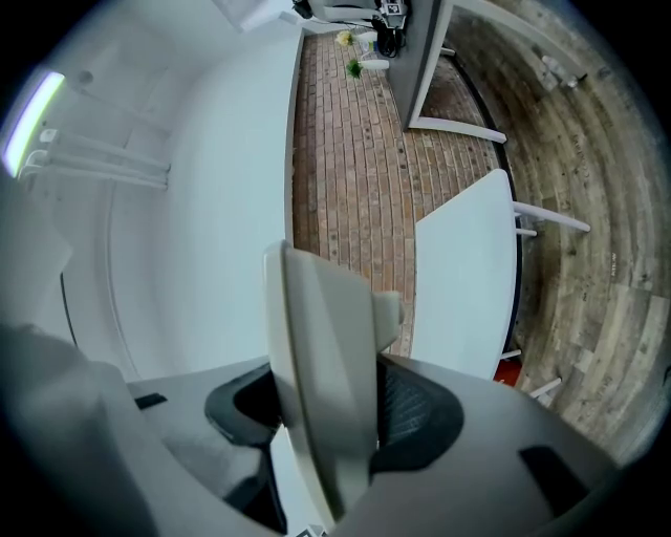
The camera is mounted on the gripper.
I'm trying to tell which is farther from the camera, the spot at (436, 262) or the spot at (234, 172). The spot at (234, 172).
Please report the distance between the lens and the spot at (366, 187). No need to be exact. 31 inches.
Estimate the camera's range to the spot at (364, 252). No need to be exact. 33 inches.
How much is the distance from the spot at (475, 249) to the spot at (234, 172)? No need to be exact. 47 inches.
